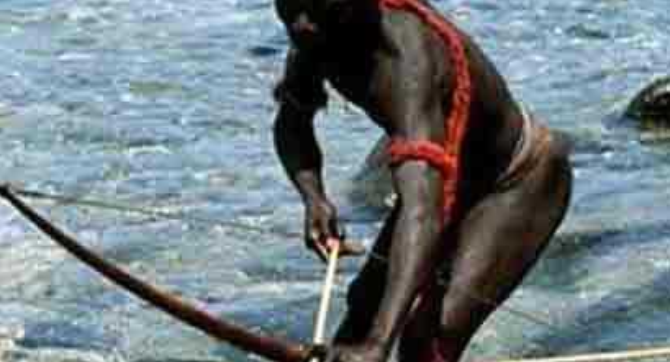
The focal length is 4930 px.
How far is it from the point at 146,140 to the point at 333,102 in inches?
74.6

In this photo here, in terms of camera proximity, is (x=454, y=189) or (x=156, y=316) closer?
(x=454, y=189)

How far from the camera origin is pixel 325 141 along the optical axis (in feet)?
87.4

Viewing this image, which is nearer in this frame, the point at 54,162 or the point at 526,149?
the point at 526,149

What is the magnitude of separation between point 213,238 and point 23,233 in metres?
1.01

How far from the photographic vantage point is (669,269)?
20.5 metres

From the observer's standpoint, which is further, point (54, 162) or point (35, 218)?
point (54, 162)

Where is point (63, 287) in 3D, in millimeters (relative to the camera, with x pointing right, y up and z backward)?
(-1168, -457, -21168)

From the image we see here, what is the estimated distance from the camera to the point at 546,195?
15.2m

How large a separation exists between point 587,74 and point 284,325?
33.4 feet

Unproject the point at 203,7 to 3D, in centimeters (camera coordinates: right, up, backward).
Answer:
(-90, 119, -3391)

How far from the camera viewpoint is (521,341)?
19.0m

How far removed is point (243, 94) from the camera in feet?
94.8

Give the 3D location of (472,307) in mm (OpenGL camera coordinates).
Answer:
(412, -378, -14778)

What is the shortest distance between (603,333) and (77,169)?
7104mm

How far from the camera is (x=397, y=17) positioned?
1342 centimetres

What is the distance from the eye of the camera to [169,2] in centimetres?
3428

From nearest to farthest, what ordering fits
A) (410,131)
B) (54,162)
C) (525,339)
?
(410,131) < (525,339) < (54,162)

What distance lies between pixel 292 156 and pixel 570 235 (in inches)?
288

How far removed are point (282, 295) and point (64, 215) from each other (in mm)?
3610

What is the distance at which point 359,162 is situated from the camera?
2545 cm

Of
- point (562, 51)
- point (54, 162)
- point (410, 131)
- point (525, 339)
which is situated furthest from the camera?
point (562, 51)

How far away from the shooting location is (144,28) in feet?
107
